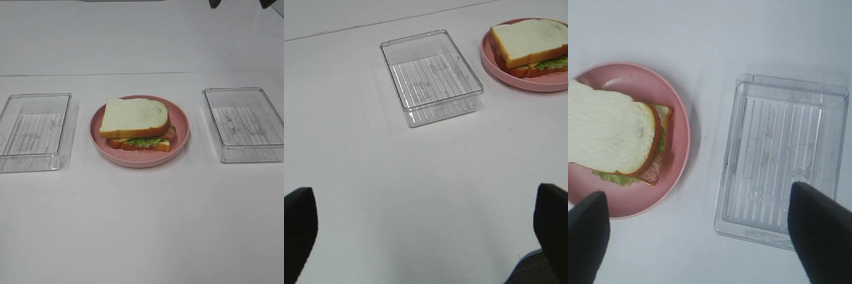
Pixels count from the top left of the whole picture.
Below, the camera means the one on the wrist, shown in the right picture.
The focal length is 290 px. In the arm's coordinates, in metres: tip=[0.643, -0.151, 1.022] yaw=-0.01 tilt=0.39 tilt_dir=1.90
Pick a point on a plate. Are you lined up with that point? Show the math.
Plate: pixel (676, 178)
Spot straight below the gripper: (716, 155)
Offset right in the picture ≈ -0.053 m
Offset up in the picture ≈ -0.029 m
Picture right, in the arm's axes = (cos(yaw), sin(yaw)) = (cos(-0.01), sin(-0.01)) = (1.000, -0.010)
Picture up, in the arm's axes = (-sin(yaw), cos(yaw)) = (0.010, 1.000)
Move = offset right × picture right + offset up × picture up = -0.053 × (1.000, -0.010) + (-0.029) × (0.010, 1.000) = (-0.053, -0.028) m
Target = tip + move = (0.643, -0.151) + (-0.053, -0.028) = (0.590, -0.179) m
Distance to move = √((-0.053)² + (-0.028)²) = 0.060 m
Lined up (within 0.02 m)? 0.060 ≥ 0.02, so no
